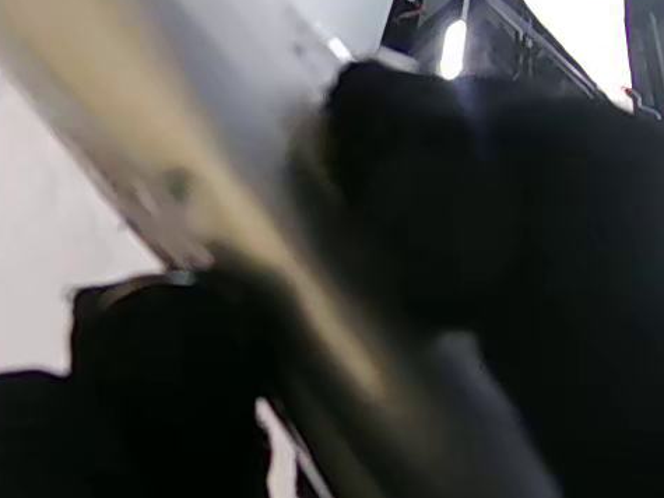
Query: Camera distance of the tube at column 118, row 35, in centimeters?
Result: 9.3cm or so.
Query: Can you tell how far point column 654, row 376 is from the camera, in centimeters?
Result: Approximately 6.5cm.
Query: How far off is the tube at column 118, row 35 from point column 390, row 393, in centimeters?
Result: Just about 5.5cm.
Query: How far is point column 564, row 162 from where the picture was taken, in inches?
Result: Its depth is about 2.9in.
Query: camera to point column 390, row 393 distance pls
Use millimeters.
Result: Approximately 91mm.
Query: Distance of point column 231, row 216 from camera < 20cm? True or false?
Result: True
